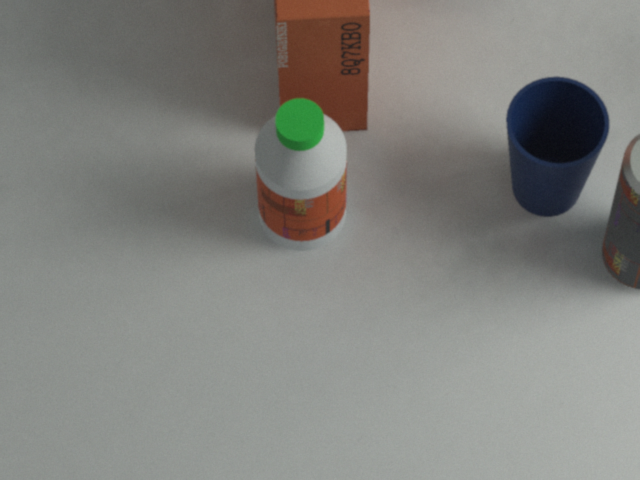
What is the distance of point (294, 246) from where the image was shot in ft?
5.075

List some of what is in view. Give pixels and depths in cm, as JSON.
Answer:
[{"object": "cup", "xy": [554, 136], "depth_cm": 155.5}]

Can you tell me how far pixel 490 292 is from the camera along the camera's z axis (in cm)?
153.8

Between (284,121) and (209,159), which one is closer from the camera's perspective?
(284,121)

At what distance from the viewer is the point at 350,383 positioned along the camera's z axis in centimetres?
151.2

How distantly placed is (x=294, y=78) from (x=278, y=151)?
7.6 cm

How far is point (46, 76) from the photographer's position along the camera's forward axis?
1.610m

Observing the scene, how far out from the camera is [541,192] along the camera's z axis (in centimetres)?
152.1

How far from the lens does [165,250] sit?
1553 mm

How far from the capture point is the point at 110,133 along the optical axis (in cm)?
159.1

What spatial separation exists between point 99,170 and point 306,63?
0.561 ft

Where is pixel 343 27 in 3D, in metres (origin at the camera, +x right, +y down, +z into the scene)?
(0.015, -0.132, 1.466)

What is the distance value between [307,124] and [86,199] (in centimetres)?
19.6

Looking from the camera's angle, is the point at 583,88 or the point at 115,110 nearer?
the point at 583,88

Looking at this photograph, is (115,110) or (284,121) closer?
(284,121)

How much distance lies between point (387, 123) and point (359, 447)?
233 millimetres

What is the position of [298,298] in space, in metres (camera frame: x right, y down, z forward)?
(-0.014, 0.038, 1.537)

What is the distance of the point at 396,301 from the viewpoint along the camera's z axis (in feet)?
5.040
